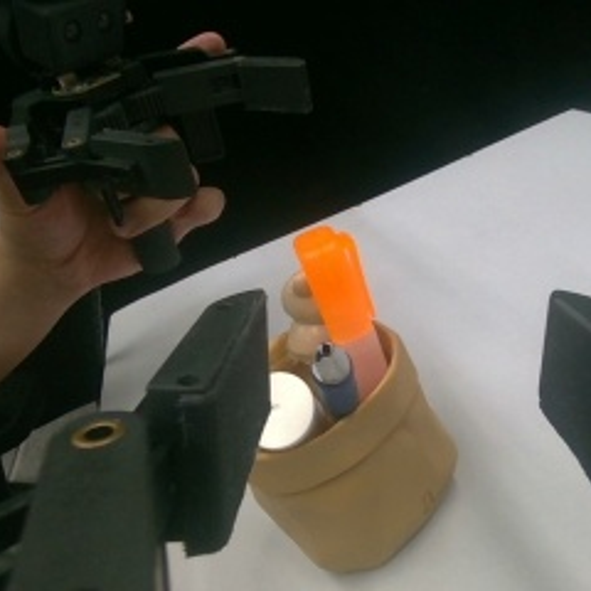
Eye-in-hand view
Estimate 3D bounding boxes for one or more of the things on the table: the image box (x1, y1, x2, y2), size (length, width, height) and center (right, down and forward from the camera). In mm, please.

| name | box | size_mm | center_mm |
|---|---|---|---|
| tan pen holder | [249, 325, 458, 571] | [75, 22, 72] | [29, 71, 199] |

